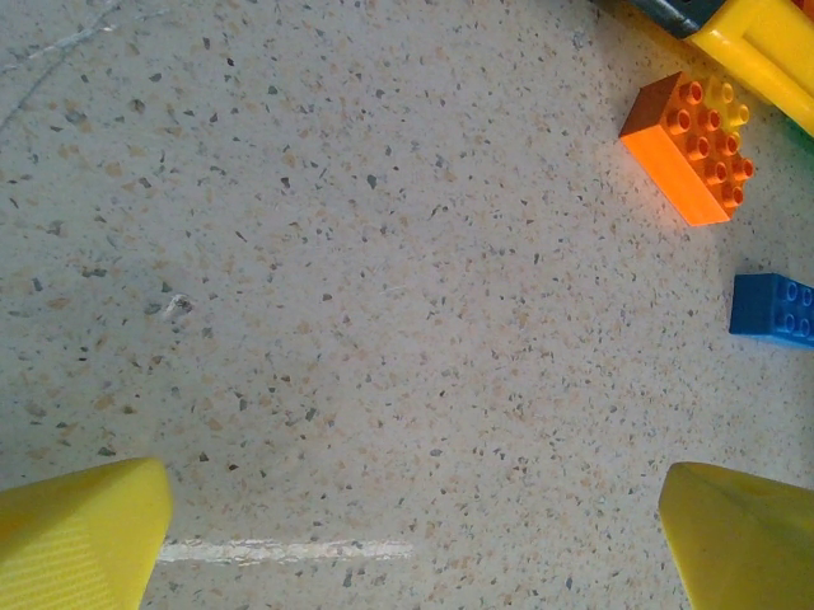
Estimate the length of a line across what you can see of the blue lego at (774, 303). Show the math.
Physical size ≈ 3.3 cm
Edges: (771, 340), (777, 274)
Apparent size = √((777 − 771)² + (340 − 274)²) = 66 px
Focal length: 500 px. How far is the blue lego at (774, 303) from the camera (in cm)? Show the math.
Depth = focal length × physical size ÷ apparent size = 500 × 3.3 ÷ 66 = 25.0 cm
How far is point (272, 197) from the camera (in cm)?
14.2
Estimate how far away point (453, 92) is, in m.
0.17
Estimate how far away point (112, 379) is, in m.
0.12
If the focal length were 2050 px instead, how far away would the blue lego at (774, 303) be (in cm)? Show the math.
Depth = focal length × physical size ÷ apparent size = 2050 × 3.3 ÷ 66 = 102.5 cm
